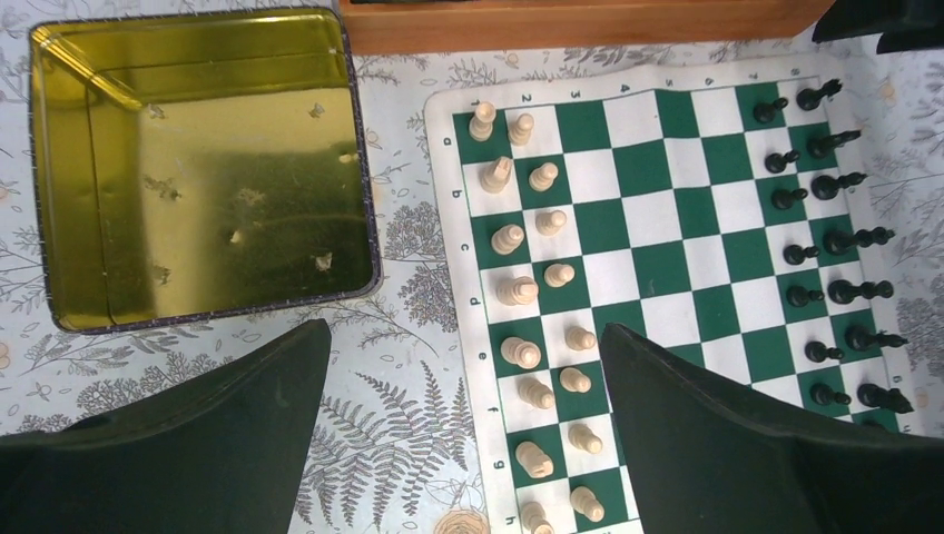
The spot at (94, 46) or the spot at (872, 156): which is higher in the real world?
the spot at (94, 46)
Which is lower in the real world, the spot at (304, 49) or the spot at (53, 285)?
the spot at (304, 49)
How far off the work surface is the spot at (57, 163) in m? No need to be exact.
approx. 0.04 metres
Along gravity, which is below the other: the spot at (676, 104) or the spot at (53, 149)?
the spot at (676, 104)
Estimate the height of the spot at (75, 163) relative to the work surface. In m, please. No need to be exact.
approx. 0.02 metres
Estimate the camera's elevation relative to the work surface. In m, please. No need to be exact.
approx. 0.33 metres
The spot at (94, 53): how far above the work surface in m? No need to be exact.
approx. 0.03 metres
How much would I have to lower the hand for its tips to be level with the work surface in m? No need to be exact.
approx. 0.18 metres
